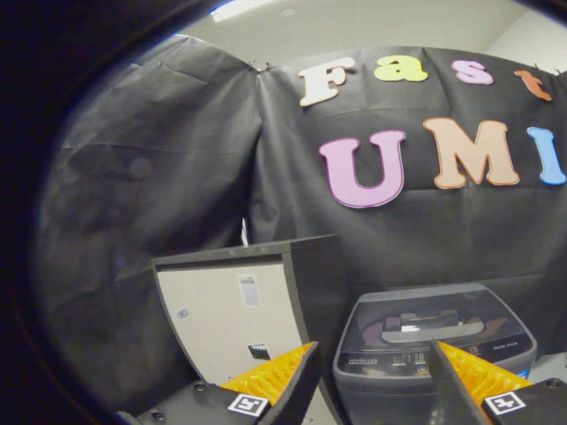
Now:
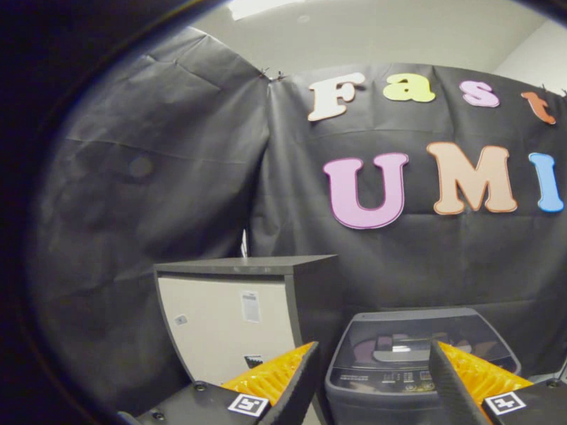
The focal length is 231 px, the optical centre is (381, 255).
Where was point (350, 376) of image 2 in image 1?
[359, 360]
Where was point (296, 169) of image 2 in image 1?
[292, 154]
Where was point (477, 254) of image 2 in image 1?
[483, 229]
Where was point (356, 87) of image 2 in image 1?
[346, 70]
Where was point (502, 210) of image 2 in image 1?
[504, 182]
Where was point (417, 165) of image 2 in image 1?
[415, 141]
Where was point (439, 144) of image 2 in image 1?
[436, 120]
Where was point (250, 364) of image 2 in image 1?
[254, 354]
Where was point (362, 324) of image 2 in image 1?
[369, 305]
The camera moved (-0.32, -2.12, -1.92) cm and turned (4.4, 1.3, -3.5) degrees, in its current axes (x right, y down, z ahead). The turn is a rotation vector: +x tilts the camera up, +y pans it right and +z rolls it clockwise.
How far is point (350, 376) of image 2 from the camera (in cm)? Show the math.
Same point in image 1: (359, 360)
Lens distortion: too large to triangulate
Depth by eye ≈ 35.9 cm
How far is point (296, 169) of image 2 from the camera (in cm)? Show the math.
Same point in image 1: (292, 154)
Lens distortion: too large to triangulate
Depth by eye ≈ 75.0 cm
